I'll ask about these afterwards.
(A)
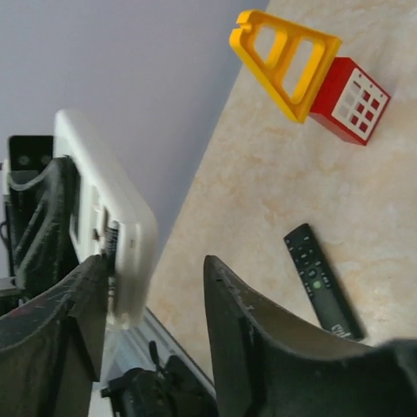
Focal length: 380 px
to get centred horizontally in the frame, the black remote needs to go left.
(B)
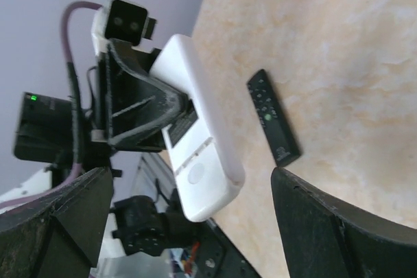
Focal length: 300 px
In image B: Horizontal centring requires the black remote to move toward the left.
